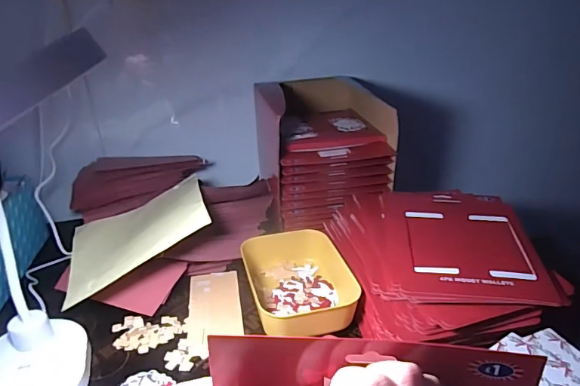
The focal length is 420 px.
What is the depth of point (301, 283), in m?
0.589
